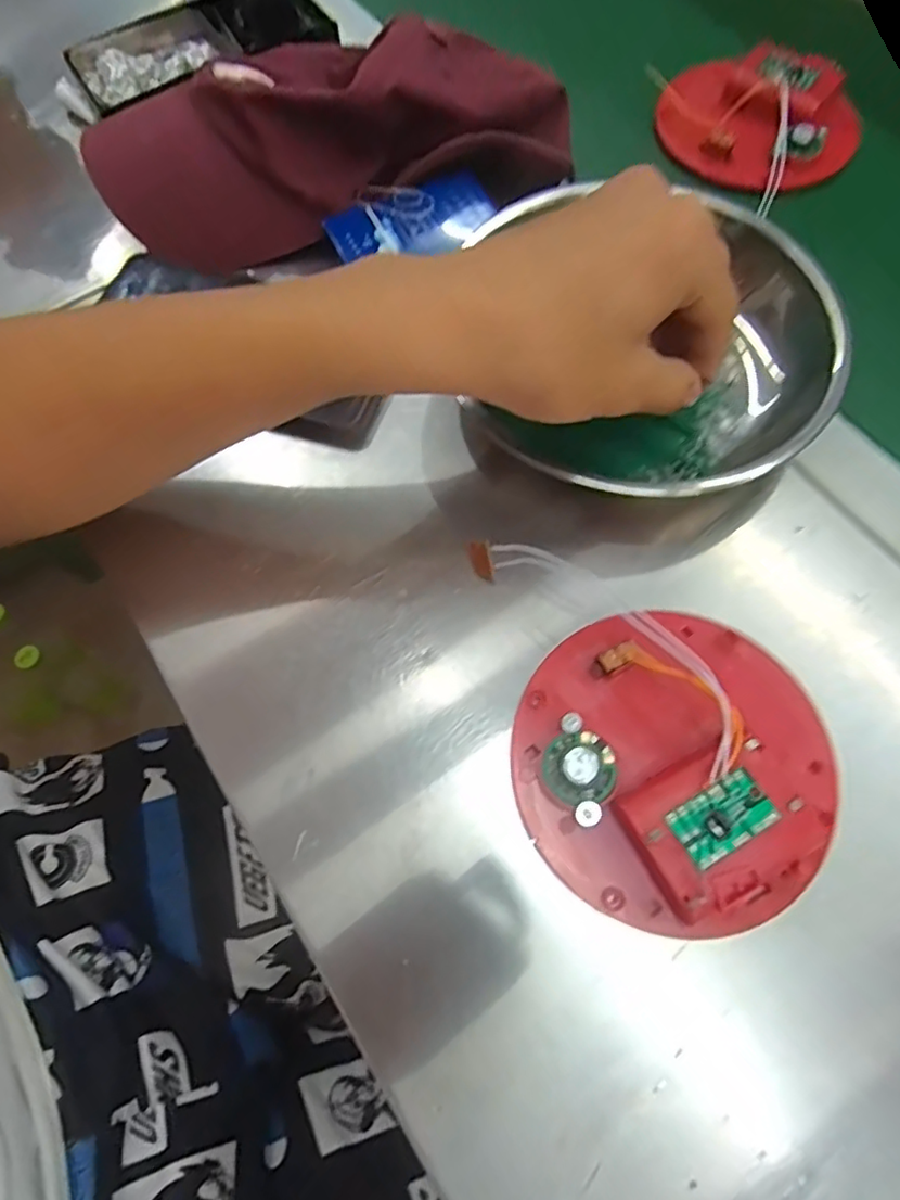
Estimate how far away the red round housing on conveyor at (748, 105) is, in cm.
40.6
